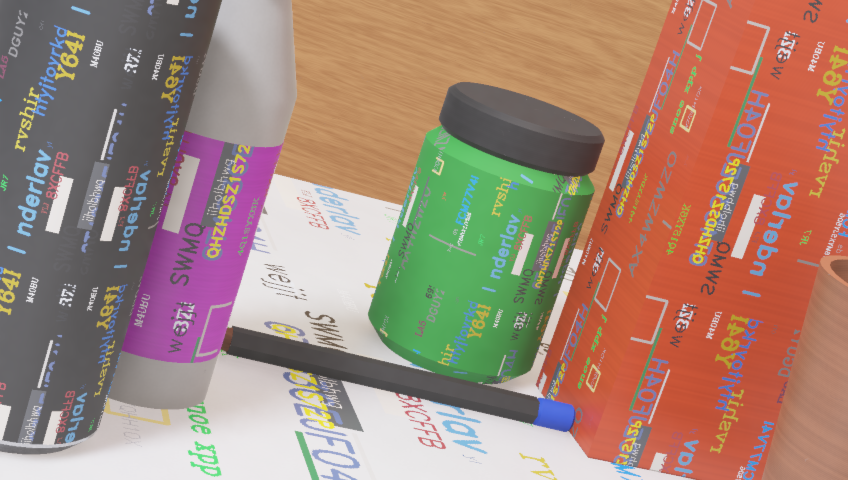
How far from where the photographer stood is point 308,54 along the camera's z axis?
3.27 metres

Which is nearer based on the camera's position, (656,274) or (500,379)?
(656,274)

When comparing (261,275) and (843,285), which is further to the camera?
(261,275)

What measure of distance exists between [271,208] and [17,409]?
0.32 meters

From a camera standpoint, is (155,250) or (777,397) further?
(777,397)

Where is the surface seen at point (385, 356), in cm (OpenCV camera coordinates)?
(-1.3, 4.1, 60.9)

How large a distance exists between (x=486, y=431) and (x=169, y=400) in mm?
116

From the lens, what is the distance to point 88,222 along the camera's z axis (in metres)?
0.43

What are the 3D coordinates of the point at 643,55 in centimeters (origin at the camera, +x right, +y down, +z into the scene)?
(40.2, -33.8, 318.7)

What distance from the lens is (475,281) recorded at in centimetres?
59.4

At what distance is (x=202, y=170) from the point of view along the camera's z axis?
48.1 centimetres

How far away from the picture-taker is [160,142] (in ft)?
1.41

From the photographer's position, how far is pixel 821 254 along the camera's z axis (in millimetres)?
571

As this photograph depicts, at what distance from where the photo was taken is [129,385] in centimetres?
49.7

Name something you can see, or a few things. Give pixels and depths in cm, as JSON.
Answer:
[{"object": "pencil", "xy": [397, 378], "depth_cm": 57.2}]

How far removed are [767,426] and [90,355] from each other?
25.0cm

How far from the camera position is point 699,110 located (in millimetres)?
555

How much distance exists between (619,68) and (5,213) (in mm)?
2829
